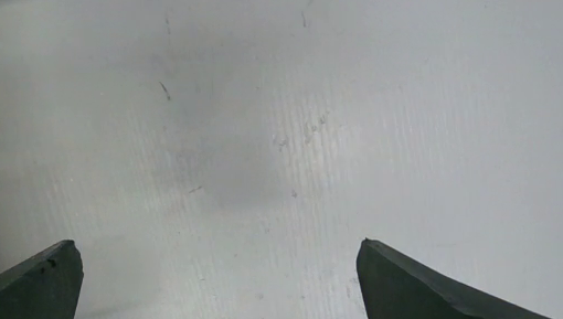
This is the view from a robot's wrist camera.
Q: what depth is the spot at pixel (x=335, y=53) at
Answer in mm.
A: 323
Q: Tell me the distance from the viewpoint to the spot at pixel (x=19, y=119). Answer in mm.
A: 300
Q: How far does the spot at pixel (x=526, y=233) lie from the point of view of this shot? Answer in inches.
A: 14.0
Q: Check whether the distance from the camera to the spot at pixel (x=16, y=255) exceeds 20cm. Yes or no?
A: Yes
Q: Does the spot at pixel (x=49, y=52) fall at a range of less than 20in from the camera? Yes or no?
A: Yes
